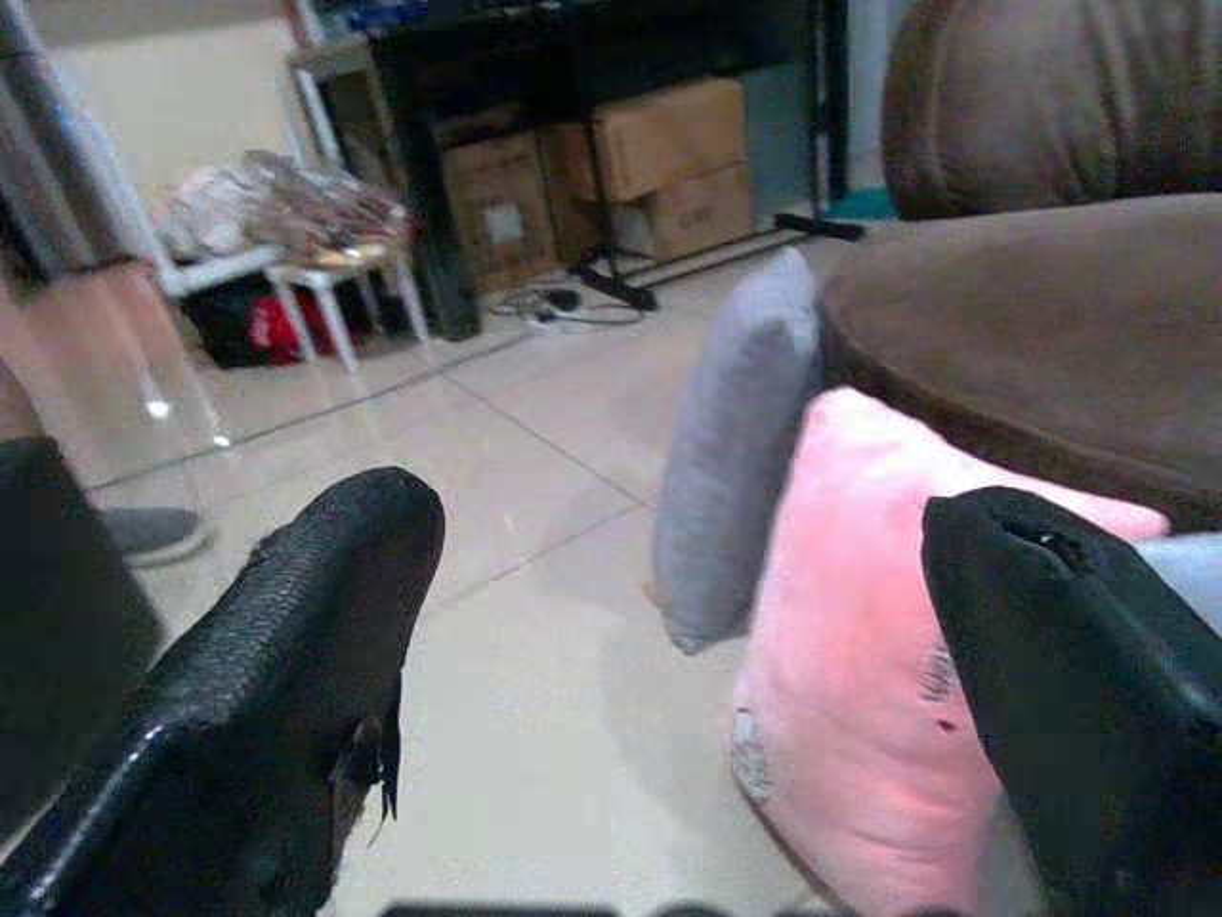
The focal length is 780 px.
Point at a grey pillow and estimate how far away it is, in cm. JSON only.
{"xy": [753, 383], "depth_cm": 73.7}
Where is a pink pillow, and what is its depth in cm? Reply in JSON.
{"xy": [860, 755], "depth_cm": 55.2}
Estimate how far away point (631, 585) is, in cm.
101.6
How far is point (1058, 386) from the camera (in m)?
0.524
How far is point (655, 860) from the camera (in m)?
0.691
